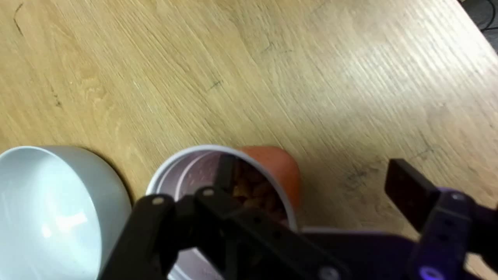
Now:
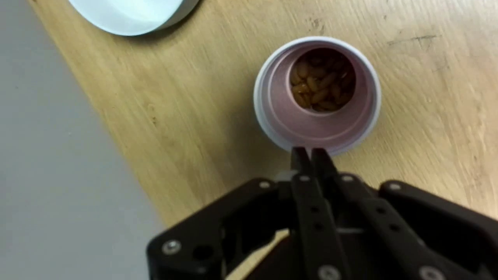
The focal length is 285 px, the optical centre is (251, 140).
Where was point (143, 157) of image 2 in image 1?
out of view
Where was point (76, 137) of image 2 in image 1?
out of view
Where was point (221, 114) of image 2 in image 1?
out of view
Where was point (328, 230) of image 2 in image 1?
on the gripper
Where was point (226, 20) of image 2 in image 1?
hidden
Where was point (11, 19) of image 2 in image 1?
out of view
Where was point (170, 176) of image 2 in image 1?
out of view
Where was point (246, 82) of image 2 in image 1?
out of view
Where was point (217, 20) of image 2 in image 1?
hidden
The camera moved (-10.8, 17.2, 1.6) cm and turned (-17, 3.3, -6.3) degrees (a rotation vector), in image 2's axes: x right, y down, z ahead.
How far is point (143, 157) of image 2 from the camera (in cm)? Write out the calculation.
Same point in image 1: out of view, so can't triangulate
Estimated depth ≈ 44.0 cm
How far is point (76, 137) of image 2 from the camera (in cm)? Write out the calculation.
Same point in image 1: out of view, so can't triangulate
Estimated depth ≈ 40.1 cm
